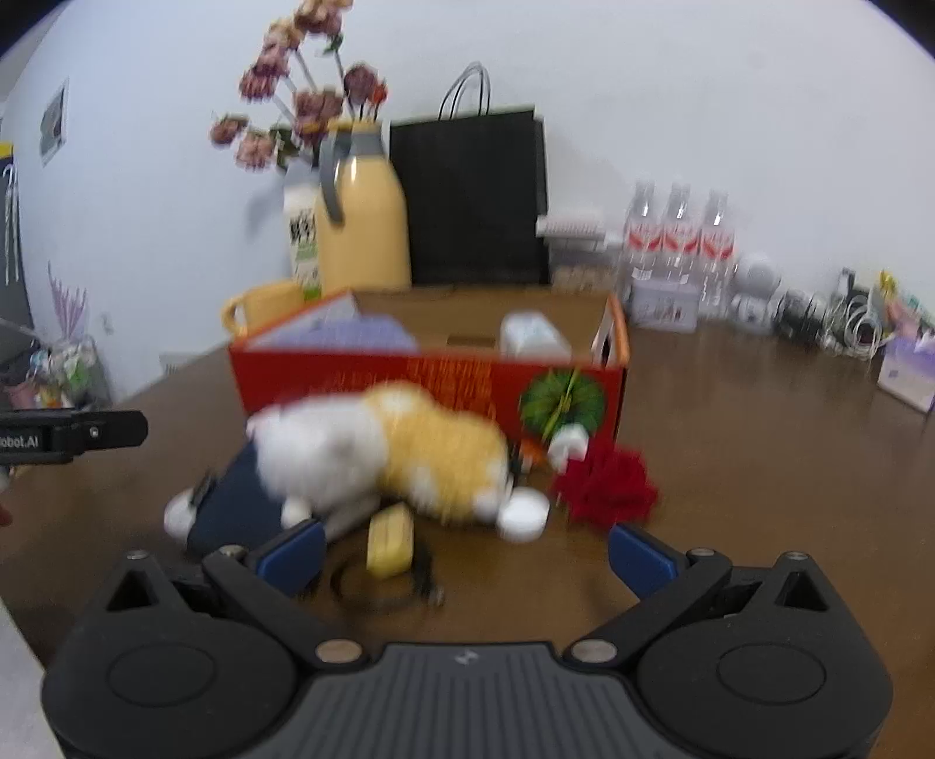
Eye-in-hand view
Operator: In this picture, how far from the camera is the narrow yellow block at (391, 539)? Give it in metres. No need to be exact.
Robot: 0.21 m
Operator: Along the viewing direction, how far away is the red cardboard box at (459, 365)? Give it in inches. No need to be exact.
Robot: 11 in
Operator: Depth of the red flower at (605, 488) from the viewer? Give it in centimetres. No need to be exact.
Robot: 23 cm
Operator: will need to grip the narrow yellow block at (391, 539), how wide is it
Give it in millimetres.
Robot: 24 mm
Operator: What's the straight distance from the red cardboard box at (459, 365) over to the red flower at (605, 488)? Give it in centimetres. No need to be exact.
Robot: 13 cm
